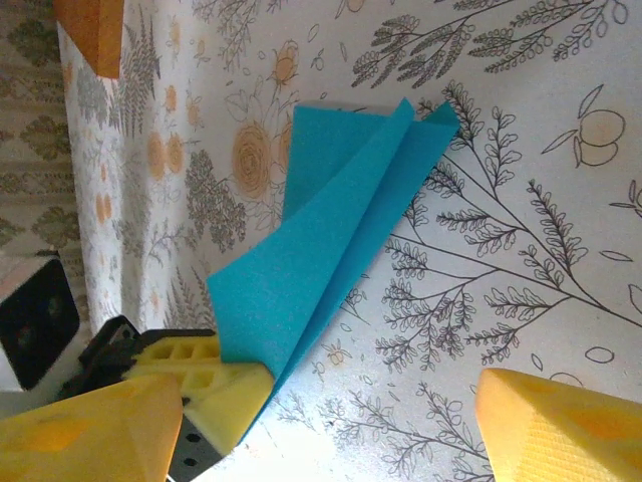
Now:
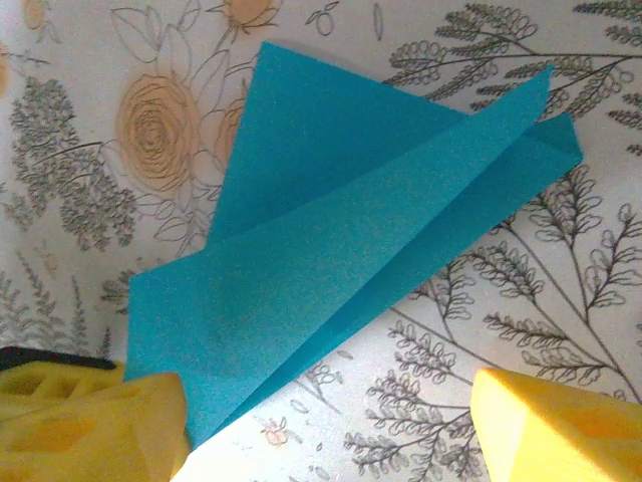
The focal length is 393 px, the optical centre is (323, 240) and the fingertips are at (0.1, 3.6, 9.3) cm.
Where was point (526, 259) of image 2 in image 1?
[449, 166]
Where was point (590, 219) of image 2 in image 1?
[477, 124]
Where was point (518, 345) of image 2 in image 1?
[460, 232]
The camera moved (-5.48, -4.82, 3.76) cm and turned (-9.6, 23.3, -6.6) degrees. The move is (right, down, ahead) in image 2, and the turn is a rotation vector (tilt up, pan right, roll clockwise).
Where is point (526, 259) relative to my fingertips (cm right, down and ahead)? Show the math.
Match in image 1: (449, 166)
Lens distortion: small
Without the rotation = (449, 166) rotated by (9.6, -23.3, 6.6) degrees = (298, 106)
Parallax in x = 298 - 526 = -228 px
Pixels from centre = 298 - 323 = -25 px
Depth = (focal length × move right - pixels from centre × move ahead) / parallax = (393 × (-5.48) - (-25) × 3.76) / (-228) = (-2153.64 - (-94)) / (-228) = -2059.64 / (-228) = 9.0 cm
Right of the camera = (x - centre x) × depth / focal length = (526 - 323) × 9.0 / 393 = 4.6 cm
Down from the camera = (y - centre y) × depth / focal length = (259 - 240) × 9.0 / 393 = 0.4 cm
From the fingertips = (right, down, depth) - fingertips = (4.6, 0.4, 9.0) - (0.1, 3.6, 9.3) = (4.5, -3.2, -0.3) cm
Between the fingers? no
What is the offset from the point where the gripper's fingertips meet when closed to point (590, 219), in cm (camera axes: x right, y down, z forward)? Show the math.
Match in image 1: (477, 124)
Lens distortion: small
Without the rotation = (477, 124) rotated by (9.6, -23.3, 6.6) degrees = (329, 69)
Parallax in x = 329 - 590 = -261 px
Pixels from centre = 329 - 323 = 6 px
Depth = (focal length × move right - pixels from centre × move ahead) / parallax = (393 × (-5.48) - 6 × 3.76) / (-261) = (-2153.64 - 22.56) / (-261) = -2176.2 / (-261) = 8.3 cm
Right of the camera = (x - centre x) × depth / focal length = (590 - 323) × 8.3 / 393 = 5.6 cm
Down from the camera = (y - centre y) × depth / focal length = (219 - 240) × 8.3 / 393 = -0.4 cm
From the fingertips = (right, down, depth) - fingertips = (5.6, -0.4, 8.3) - (0.1, 3.6, 9.3) = (5.5, -4.0, -1.0) cm
Between the fingers? no
